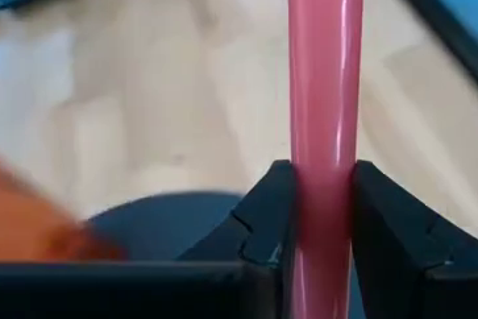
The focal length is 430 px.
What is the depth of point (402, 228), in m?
0.070
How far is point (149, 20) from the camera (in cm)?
47.0
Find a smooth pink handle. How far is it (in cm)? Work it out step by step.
Position in the image: (323, 106)
Endpoints: (290, 137), (356, 137)
Size in the image = 356 - 290 = 66 px
Real size ≈ 1.5 cm
Depth = focal length · real size / size in the image = 430 · 1.5 / 66 = 9.8 cm
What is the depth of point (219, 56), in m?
0.418
